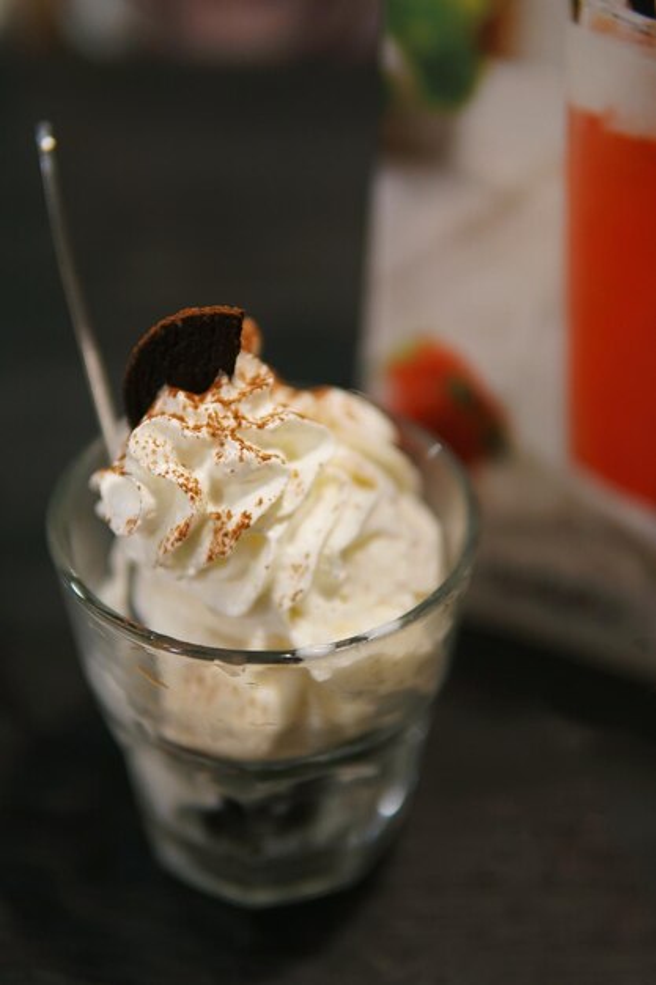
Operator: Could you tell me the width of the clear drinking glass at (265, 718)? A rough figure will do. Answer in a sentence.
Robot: The span of the clear drinking glass at (265, 718) from edge to edge is 7 cm.
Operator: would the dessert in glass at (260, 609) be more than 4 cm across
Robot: Yes
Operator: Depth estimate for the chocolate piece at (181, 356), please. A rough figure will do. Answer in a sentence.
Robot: In this image, the depth of the chocolate piece at (181, 356) is roughly 34 cm.
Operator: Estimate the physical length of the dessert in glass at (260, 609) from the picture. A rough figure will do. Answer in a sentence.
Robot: In the real world, the longest dimension of the dessert in glass at (260, 609) is about 12 cm.
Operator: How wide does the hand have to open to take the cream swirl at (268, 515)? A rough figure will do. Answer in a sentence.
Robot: Edge to edge, the cream swirl at (268, 515) spans 7 cm.
